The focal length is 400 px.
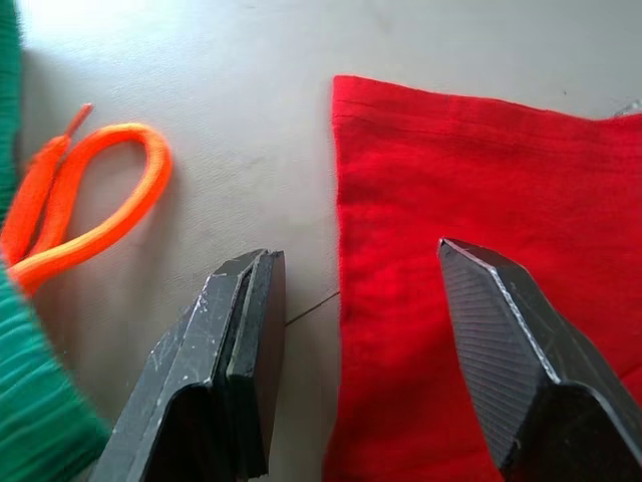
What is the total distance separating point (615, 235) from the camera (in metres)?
0.13

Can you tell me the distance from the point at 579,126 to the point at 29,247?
0.17m

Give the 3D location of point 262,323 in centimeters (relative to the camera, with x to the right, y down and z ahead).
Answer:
(-1.0, 1.4, 6.5)

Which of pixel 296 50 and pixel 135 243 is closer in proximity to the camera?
pixel 135 243

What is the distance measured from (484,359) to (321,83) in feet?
0.32

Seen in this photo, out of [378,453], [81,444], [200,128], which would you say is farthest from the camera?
[200,128]

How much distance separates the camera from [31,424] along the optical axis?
62 mm

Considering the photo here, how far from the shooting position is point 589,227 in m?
0.13

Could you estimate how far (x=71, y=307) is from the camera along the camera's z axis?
0.09 metres

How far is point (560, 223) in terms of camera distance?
126mm

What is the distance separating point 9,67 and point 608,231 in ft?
0.61

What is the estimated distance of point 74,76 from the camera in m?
0.12

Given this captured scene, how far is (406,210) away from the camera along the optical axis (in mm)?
118

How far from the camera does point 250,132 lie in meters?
0.12

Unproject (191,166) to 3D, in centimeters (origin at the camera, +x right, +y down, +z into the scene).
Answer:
(-3.8, -2.1, 11.3)

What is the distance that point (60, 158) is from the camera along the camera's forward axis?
0.10 m

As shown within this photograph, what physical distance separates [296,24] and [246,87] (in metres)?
0.03

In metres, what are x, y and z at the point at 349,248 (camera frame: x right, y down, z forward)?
(0.007, 0.003, 0.109)

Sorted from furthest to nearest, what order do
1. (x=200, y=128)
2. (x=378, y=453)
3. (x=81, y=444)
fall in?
(x=200, y=128) → (x=378, y=453) → (x=81, y=444)

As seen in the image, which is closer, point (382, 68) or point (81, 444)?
point (81, 444)

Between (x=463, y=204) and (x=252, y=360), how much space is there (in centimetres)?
8.9

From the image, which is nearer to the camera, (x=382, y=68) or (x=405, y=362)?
(x=405, y=362)

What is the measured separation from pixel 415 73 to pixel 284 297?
0.10 meters
